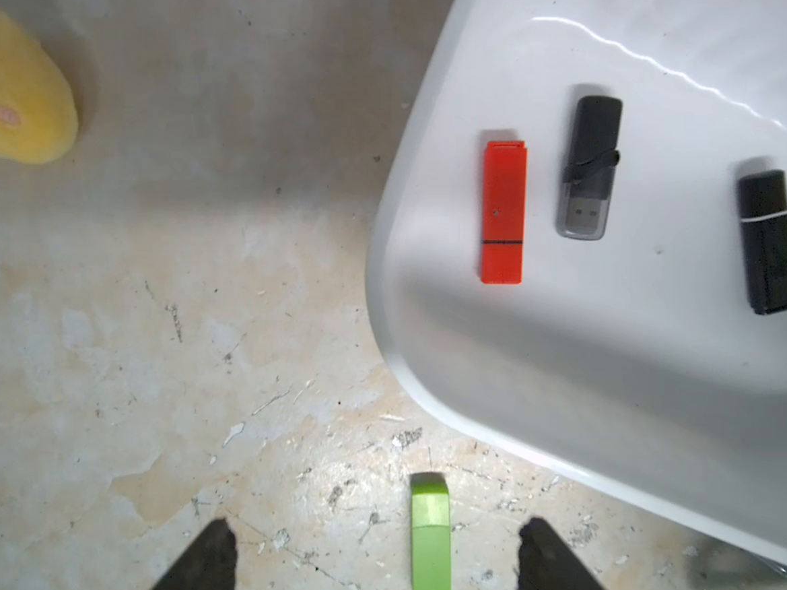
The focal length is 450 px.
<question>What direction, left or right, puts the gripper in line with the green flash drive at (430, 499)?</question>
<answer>right</answer>
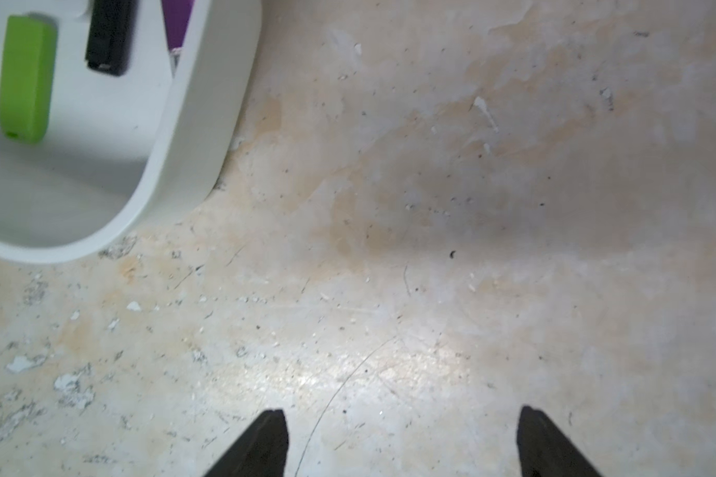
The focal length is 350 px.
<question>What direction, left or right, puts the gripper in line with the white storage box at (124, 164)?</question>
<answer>left</answer>
